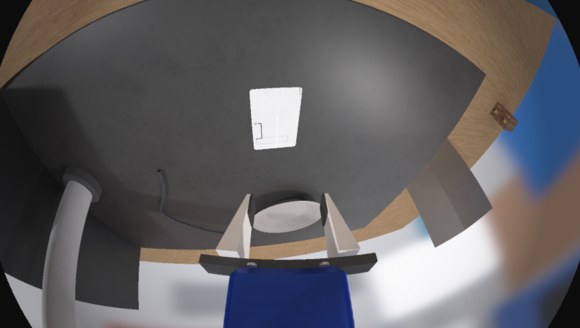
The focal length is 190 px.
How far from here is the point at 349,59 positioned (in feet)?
0.547

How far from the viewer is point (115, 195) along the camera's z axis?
0.828 ft

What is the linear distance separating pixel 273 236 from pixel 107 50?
0.539 m

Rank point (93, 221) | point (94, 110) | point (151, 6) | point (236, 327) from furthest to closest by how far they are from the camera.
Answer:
1. point (93, 221)
2. point (94, 110)
3. point (151, 6)
4. point (236, 327)

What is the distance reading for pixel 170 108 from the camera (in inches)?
6.63

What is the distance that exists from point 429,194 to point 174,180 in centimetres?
160.6

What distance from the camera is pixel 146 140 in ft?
0.619

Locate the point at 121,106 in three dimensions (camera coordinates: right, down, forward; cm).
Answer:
(-18.6, -6.4, 14.5)

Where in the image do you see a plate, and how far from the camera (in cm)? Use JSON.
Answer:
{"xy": [287, 216], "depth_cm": 41.2}

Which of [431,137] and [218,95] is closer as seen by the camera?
[218,95]

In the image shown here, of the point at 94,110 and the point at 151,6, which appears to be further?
the point at 94,110

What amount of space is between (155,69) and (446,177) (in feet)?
5.674

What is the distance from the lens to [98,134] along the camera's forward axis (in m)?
0.157

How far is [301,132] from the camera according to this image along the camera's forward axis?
0.235m

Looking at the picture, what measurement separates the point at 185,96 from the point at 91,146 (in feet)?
0.596

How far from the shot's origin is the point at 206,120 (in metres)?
0.192

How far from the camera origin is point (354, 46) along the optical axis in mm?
156

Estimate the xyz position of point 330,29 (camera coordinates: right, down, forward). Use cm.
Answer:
(3.6, -12.2, 14.0)

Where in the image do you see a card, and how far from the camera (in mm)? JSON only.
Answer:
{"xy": [275, 116], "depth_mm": 207}
